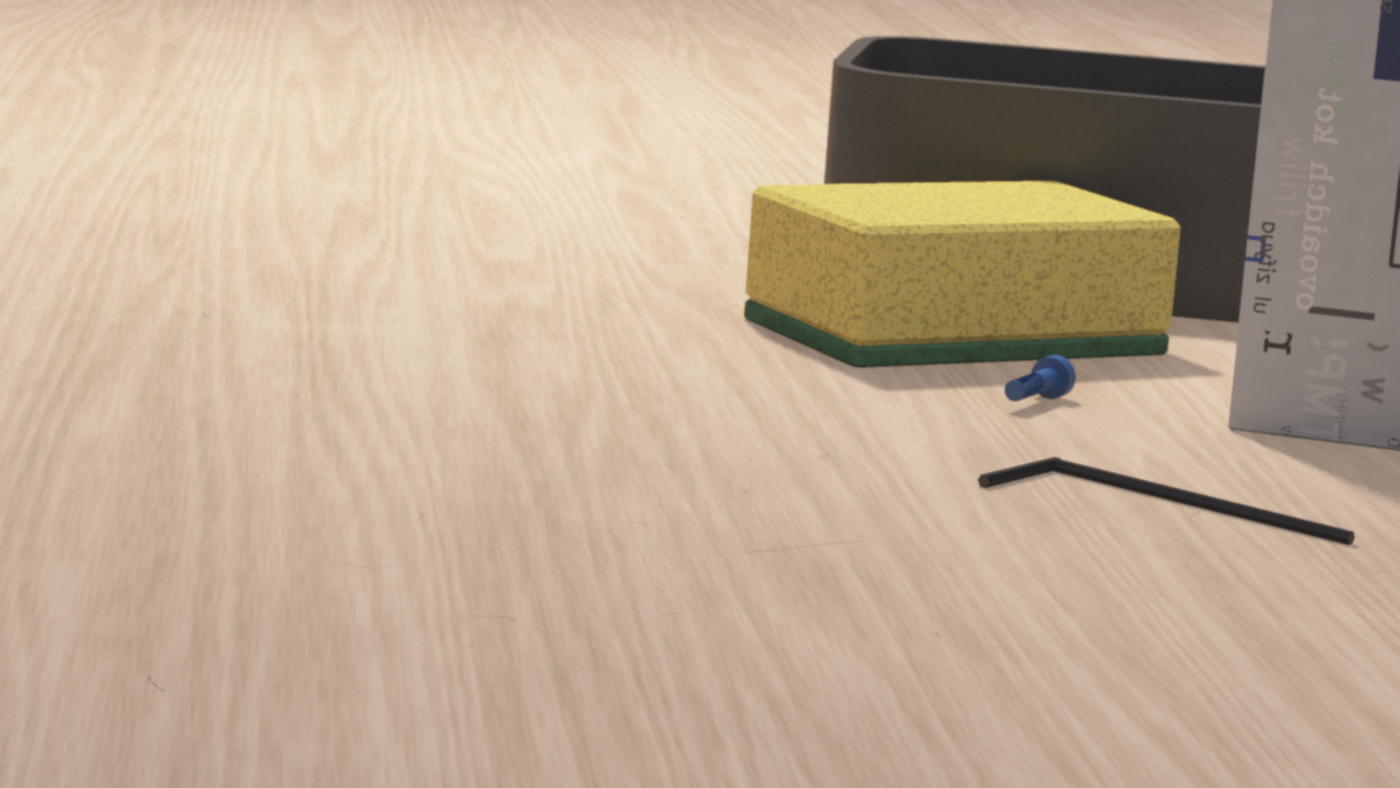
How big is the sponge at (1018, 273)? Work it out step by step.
True span ≈ 12.3 cm
Edges: (746, 277), (1175, 271)
Apparent span = √((1175 - 746)² + (277 - 271)²) = 429 px
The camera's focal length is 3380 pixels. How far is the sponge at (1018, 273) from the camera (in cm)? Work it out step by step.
Distance = focal length · true span / apparent span = 3380 · 12.3 / 429 = 96.9 cm
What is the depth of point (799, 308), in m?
0.951
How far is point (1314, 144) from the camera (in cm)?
86.1
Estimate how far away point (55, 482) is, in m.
0.750
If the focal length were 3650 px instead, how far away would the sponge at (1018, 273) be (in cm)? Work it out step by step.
Distance = focal length · true span / apparent span = 3650 · 12.3 / 429 = 104.7 cm
